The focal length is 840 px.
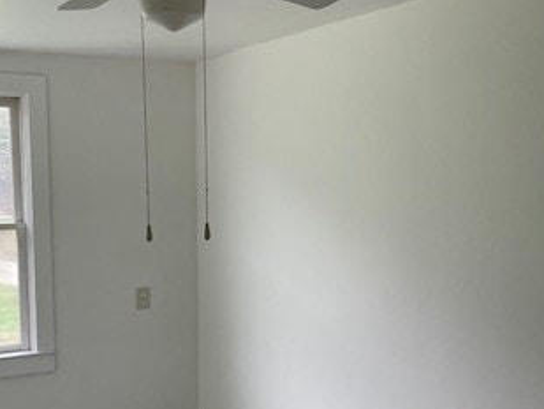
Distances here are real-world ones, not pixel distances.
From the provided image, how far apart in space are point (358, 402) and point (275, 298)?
81 cm

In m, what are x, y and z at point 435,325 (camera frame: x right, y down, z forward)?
(0.62, 0.46, 3.15)

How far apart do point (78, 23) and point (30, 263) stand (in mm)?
1451

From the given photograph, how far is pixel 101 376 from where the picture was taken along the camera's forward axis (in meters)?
4.72

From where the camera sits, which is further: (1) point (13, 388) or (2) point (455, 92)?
(1) point (13, 388)

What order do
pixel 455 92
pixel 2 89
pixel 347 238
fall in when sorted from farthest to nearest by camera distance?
pixel 2 89 → pixel 347 238 → pixel 455 92

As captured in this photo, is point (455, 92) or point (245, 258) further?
point (245, 258)

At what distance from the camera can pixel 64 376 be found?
15.2ft

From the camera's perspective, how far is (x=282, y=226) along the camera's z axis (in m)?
4.12

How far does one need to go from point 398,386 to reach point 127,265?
1.99 meters

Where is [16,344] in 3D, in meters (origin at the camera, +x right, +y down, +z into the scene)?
(-1.38, 0.76, 4.58)

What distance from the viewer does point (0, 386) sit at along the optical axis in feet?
14.7

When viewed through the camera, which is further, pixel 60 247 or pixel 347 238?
pixel 60 247

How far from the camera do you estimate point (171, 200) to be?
4896 mm

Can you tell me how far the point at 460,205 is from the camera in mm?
3032

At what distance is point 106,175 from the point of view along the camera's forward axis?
15.4ft

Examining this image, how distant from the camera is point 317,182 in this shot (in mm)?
3852

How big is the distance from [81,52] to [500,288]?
2.65 m

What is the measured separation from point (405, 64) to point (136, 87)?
196cm

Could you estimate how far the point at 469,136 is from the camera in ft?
9.81

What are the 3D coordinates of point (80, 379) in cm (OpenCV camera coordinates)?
(-107, 97, 467)

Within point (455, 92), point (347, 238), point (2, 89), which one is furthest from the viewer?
point (2, 89)

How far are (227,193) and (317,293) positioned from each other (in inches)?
39.3
